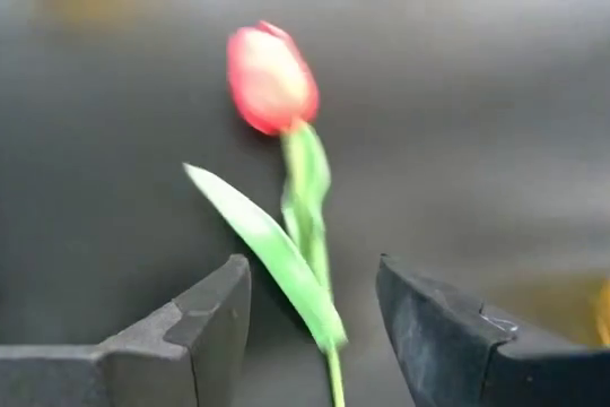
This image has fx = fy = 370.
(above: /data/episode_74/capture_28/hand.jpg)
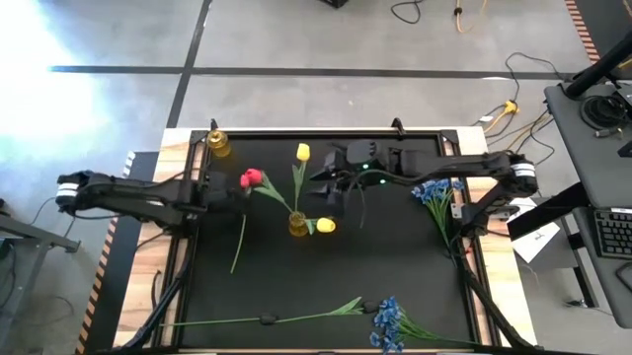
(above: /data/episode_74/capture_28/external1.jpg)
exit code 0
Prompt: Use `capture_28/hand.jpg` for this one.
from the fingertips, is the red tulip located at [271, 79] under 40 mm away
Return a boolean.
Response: false

